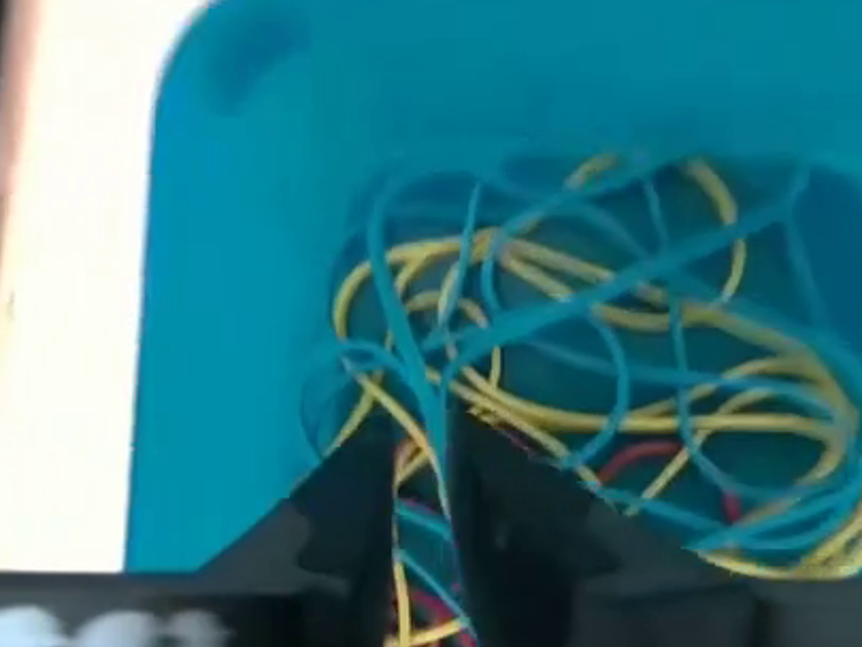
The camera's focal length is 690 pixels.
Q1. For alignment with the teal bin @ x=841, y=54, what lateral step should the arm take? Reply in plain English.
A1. Just about 2.2 inches right.

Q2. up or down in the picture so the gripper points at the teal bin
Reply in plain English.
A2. Up in the wrist-cam view.

